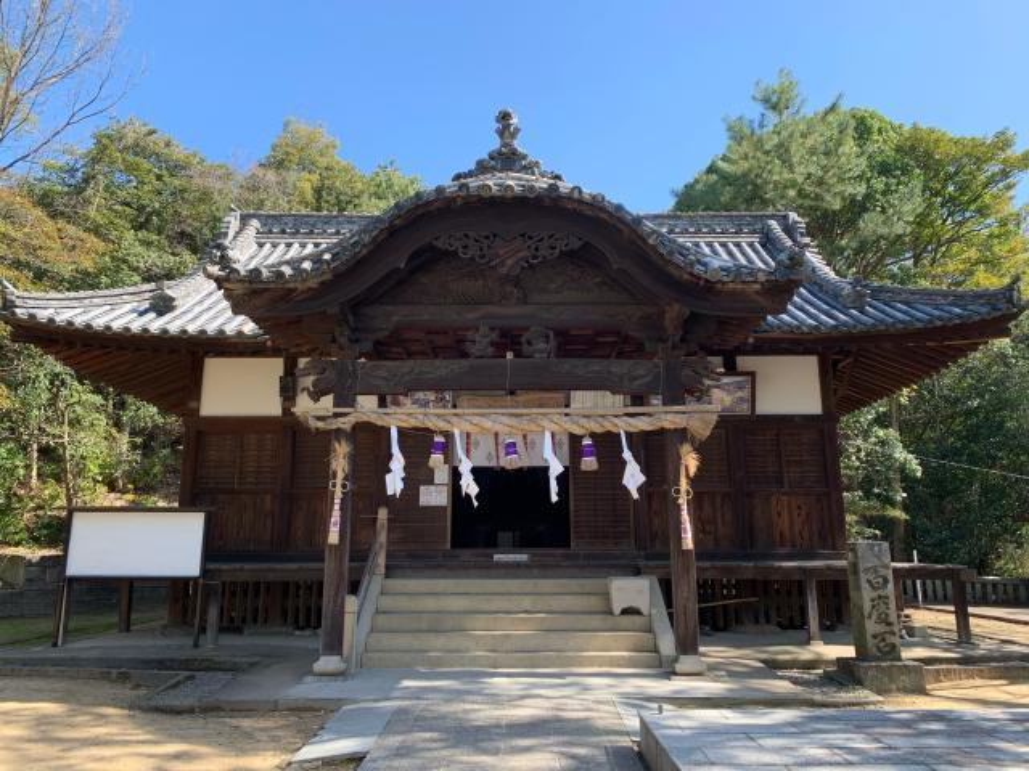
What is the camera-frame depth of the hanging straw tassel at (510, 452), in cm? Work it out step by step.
Opposite edges: (511, 436), (511, 469)
Physical span parallel to the image plane ≈ 39.0 cm
Span in the image = 469 - 436 = 33 px
Focal length ≈ 690 px
Distance from the camera = focal length * physical span / span in the image = 690 * 39.0 / 33 = 815.5 cm
